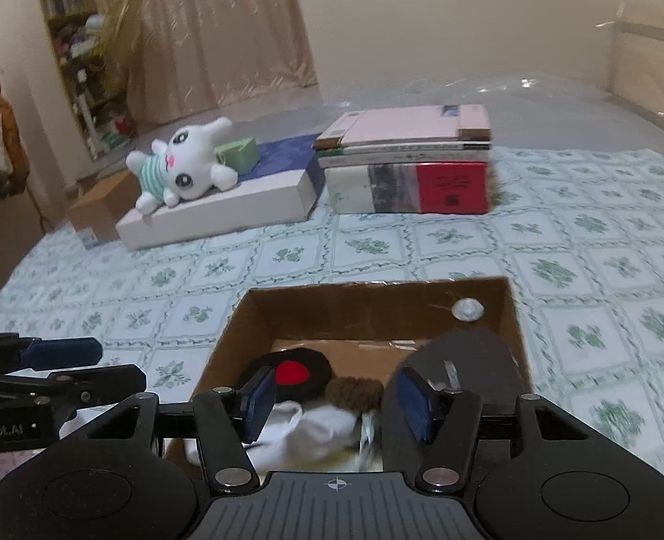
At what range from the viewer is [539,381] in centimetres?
23.2

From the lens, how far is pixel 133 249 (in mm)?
570

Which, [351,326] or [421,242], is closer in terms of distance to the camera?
[351,326]

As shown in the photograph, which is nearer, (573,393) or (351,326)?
(573,393)

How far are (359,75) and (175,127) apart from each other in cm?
123.7

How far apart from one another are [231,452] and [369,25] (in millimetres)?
1329

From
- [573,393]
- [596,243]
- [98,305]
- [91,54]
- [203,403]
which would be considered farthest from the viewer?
[91,54]

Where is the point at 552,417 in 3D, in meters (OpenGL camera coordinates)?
(0.056, -0.036, -0.071)

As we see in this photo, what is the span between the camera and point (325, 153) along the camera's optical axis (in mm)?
461

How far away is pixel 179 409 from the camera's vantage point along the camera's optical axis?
0.08m

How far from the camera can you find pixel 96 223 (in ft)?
2.01

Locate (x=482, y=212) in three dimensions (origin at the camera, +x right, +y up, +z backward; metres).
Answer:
(0.196, 0.077, -0.432)

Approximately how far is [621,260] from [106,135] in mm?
2424

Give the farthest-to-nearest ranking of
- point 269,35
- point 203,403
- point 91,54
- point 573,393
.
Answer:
1. point 269,35
2. point 91,54
3. point 573,393
4. point 203,403

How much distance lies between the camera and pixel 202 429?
0.07 metres

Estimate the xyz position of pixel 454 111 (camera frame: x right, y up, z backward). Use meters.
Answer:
(0.182, 0.240, -0.475)

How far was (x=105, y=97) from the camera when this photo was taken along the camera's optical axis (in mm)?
1717

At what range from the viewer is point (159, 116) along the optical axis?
199.6 cm

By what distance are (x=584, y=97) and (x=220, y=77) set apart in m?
1.88

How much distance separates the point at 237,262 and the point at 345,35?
103.7 centimetres

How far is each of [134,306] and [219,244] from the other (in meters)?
0.15

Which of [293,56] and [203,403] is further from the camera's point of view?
[293,56]

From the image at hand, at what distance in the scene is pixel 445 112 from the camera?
475mm
